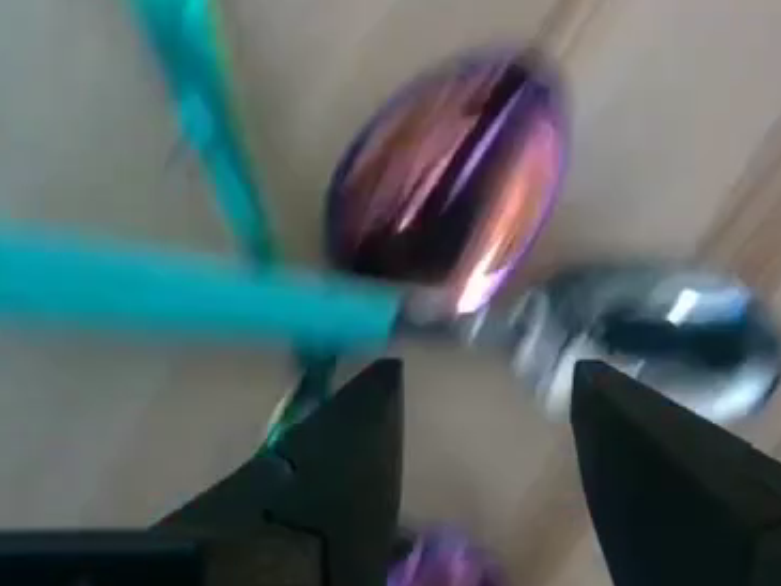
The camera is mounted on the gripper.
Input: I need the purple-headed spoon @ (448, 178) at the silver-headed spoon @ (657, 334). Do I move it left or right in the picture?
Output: right
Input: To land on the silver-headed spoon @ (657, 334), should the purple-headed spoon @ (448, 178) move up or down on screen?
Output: down
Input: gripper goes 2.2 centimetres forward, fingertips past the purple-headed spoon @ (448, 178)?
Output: nope
